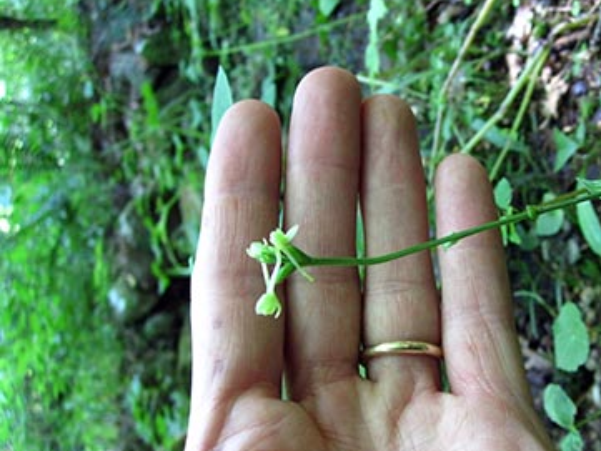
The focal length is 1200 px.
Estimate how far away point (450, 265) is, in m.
0.342
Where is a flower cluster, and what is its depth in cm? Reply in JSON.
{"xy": [278, 265], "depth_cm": 25.9}
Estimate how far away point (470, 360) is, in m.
0.334
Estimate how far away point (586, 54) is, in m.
0.425
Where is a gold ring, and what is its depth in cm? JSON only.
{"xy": [402, 350], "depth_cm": 34.0}
